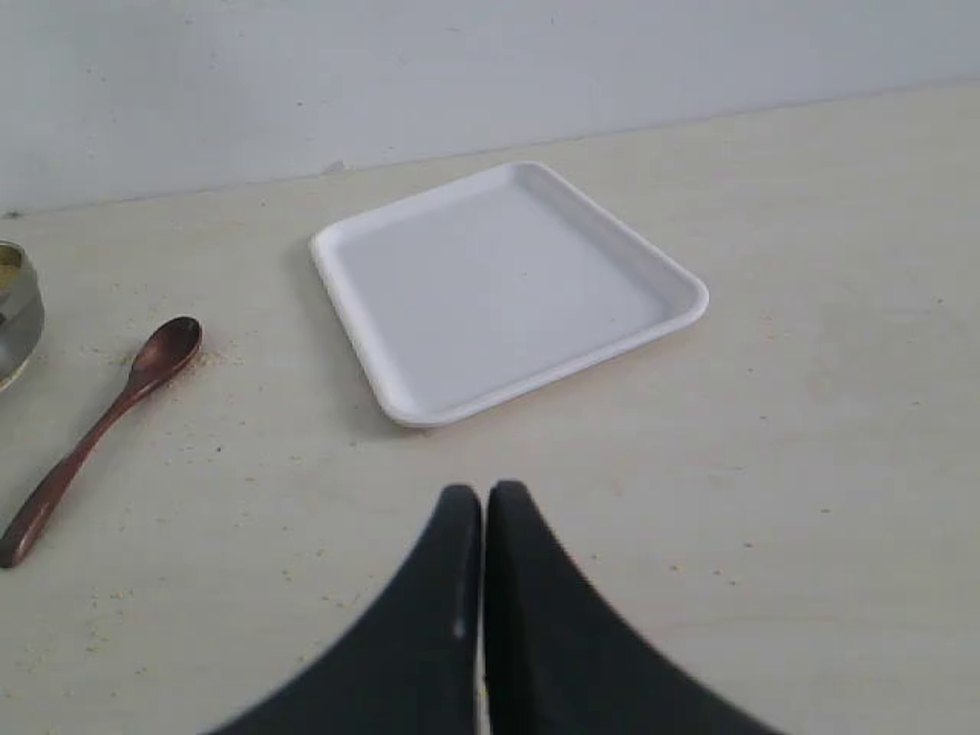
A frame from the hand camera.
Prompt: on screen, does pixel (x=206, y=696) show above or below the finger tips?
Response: Below

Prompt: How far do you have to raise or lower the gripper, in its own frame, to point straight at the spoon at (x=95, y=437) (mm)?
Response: down: 127

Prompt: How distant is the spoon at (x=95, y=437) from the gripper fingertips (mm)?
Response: 368

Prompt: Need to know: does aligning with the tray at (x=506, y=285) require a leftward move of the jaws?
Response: No

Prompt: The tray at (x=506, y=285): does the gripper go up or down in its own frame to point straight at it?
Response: down

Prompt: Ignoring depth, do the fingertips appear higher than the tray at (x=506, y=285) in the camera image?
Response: No

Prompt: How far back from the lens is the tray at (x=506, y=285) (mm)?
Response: 487

